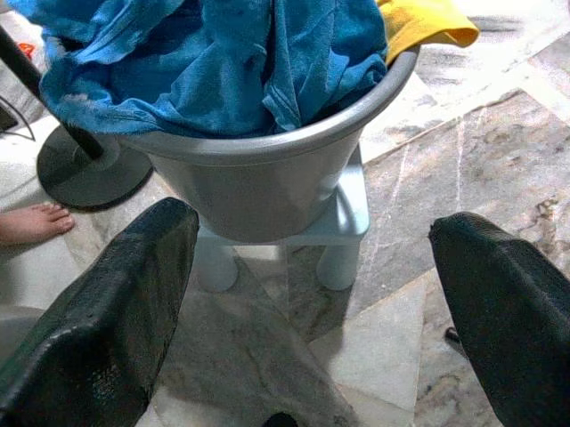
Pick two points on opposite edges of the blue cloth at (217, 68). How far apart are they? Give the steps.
Real size ≈ 25.1 cm
Endpoints: (49, 68), (386, 68)
Size in the image = 386 - 49 = 337 px
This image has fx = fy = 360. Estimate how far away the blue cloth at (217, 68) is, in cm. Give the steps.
Depth = focal length · real size / size in the image = 360 · 25.1 / 337 = 26.8 cm
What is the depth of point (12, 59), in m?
0.661
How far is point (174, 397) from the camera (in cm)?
72.3
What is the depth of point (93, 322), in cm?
5.6
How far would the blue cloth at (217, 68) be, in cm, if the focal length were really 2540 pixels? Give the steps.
Depth = focal length · real size / size in the image = 2540 · 25.1 / 337 = 189.2 cm
